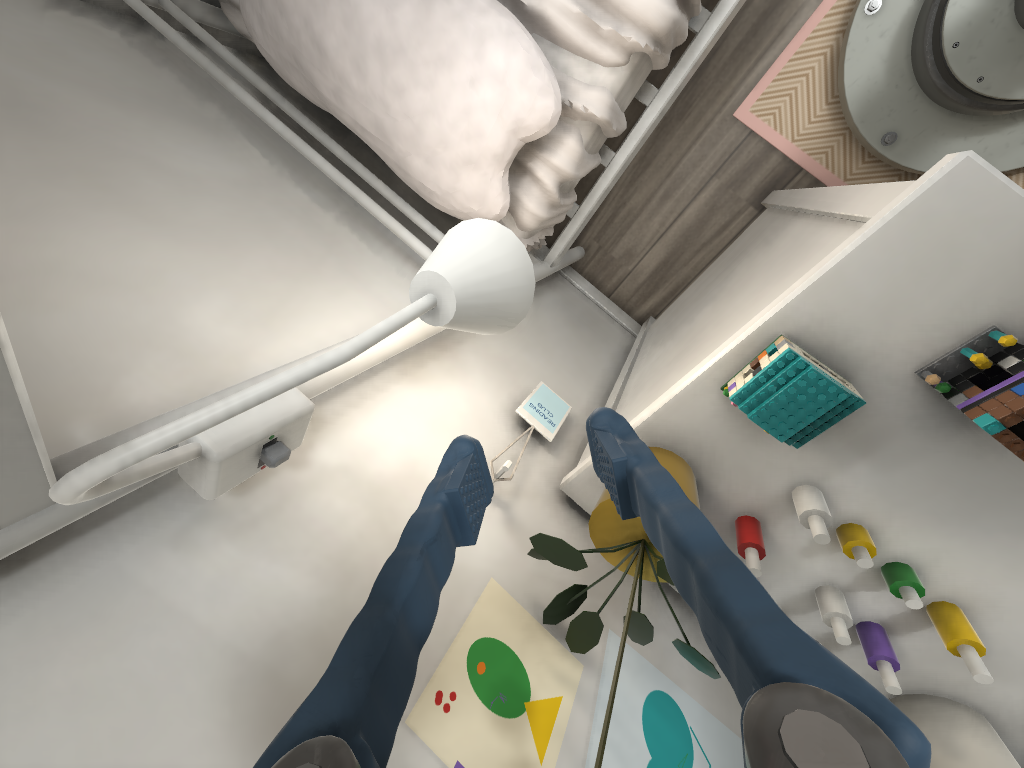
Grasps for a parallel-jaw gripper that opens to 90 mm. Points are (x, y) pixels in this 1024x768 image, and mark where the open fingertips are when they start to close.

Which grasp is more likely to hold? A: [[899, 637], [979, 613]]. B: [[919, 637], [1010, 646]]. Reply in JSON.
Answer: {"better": "B", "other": "misses"}

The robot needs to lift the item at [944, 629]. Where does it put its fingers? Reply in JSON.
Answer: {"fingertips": [[929, 644], [999, 642]]}

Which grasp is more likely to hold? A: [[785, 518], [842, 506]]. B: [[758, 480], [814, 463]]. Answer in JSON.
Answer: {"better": "A", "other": "misses"}

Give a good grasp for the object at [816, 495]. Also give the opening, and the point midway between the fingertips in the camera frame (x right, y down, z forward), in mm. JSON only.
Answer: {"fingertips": [[784, 516], [844, 511]], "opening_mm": 47, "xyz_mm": [288, 124, 366]}

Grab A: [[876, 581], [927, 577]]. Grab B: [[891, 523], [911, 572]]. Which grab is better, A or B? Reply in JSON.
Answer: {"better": "A", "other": "finger_hits_object"}

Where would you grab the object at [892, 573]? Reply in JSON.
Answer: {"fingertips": [[858, 582], [945, 571]]}

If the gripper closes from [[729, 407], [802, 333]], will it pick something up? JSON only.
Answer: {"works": true}

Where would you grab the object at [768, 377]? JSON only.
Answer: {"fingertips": [[740, 415], [834, 355]]}

